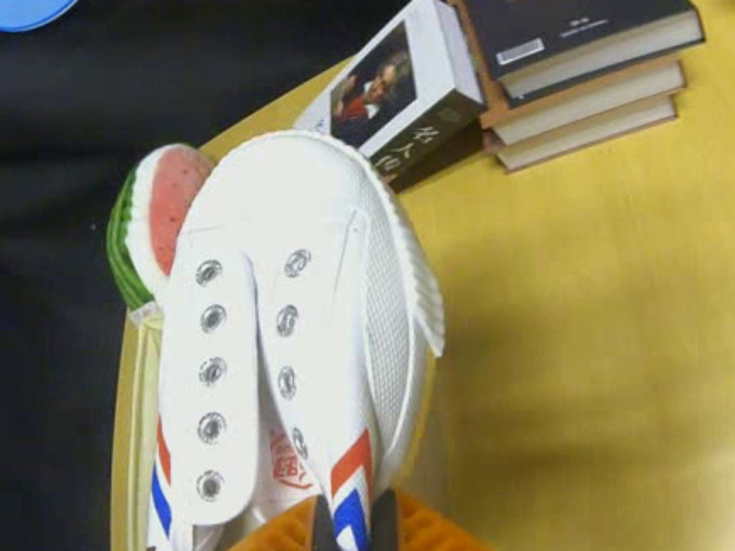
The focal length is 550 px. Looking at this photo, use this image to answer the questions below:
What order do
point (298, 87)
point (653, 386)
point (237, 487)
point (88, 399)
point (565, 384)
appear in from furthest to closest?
1. point (88, 399)
2. point (298, 87)
3. point (565, 384)
4. point (653, 386)
5. point (237, 487)

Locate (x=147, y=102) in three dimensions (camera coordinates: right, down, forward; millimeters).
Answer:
(-358, -326, 817)

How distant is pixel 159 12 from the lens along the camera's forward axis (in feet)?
2.209

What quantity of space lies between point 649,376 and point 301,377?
30.6 cm

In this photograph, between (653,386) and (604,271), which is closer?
(653,386)

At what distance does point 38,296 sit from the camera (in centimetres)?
106.4

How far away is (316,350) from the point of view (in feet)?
0.468

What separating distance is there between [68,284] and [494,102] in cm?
101.5

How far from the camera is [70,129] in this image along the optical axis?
0.839 m

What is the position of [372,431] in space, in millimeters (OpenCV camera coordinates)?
(1, 45, 134)

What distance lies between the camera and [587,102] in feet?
1.295

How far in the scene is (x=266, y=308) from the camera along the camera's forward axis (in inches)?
6.12

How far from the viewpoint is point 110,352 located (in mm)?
1075

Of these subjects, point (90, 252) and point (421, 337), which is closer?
point (421, 337)

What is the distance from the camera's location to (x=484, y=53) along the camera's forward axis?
39.3cm

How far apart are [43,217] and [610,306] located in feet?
3.480

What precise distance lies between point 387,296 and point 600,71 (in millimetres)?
332

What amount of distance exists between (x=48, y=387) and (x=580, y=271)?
1.052 meters

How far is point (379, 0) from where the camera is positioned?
27.71 inches

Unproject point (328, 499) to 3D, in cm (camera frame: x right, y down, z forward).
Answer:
(-1.0, 6.4, 12.8)

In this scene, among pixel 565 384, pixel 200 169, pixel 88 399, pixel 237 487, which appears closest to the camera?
pixel 237 487

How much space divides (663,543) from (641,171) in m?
0.328

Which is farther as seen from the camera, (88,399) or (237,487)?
(88,399)
